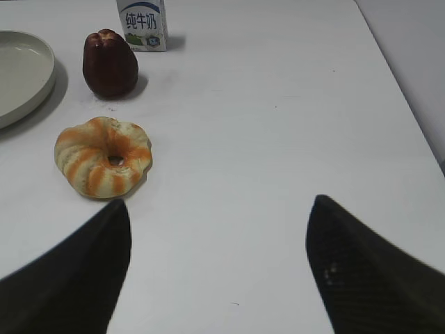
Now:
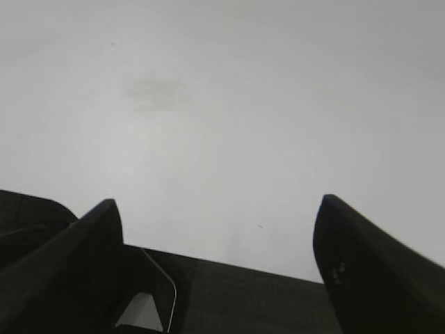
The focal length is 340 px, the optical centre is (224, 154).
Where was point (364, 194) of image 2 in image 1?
hidden
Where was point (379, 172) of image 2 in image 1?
hidden
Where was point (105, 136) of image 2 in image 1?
hidden
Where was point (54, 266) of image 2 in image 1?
on the gripper
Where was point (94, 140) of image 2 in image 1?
hidden
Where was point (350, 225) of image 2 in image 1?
on the gripper
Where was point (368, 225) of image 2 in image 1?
on the gripper
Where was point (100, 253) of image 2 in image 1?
on the gripper
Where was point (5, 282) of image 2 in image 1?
on the gripper
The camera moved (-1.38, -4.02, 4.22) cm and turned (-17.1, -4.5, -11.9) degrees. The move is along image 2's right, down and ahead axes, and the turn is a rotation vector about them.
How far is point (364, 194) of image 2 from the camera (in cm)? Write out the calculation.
Match in image 1: hidden, so can't triangulate
Depth ≈ 32.5 cm
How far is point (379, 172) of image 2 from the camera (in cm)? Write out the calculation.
Match in image 1: hidden, so can't triangulate
Depth ≈ 33.2 cm
